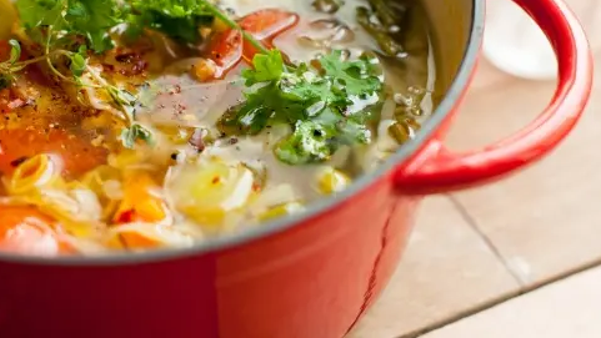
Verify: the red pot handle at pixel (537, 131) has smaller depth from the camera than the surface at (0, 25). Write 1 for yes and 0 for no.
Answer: 1
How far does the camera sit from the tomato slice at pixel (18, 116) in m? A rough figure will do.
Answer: Estimated at 0.47 meters.
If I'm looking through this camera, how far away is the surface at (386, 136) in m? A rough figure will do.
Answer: Depth: 0.48 meters.
